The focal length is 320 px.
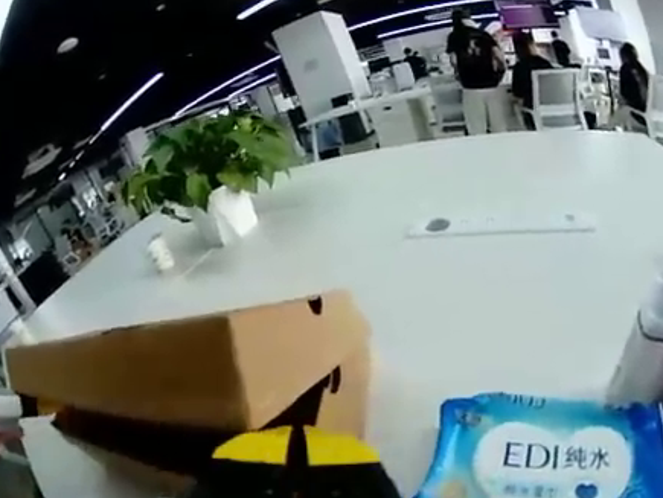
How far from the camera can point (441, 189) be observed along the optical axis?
594 millimetres

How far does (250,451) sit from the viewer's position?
0.079 m

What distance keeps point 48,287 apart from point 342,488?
278.0cm

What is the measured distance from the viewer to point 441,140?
3.046 feet

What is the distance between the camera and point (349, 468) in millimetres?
76

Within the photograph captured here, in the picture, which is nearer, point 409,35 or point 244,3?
point 244,3

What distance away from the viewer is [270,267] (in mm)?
531

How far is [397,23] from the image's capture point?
527.9cm

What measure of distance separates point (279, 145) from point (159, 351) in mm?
628

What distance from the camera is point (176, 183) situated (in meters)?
0.589

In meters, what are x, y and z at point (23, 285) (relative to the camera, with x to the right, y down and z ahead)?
(-2.221, 0.207, 1.519)

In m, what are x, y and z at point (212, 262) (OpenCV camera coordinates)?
(-0.247, 0.027, 0.638)

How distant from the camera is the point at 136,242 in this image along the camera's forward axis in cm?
115.4

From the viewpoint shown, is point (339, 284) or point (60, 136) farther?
point (60, 136)

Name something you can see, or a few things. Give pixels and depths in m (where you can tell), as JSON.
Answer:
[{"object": "shoe box", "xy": [198, 366], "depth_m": 0.090}, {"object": "white spray bottle", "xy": [645, 335]}]

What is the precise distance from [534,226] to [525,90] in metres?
2.354

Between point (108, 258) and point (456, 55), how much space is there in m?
2.776
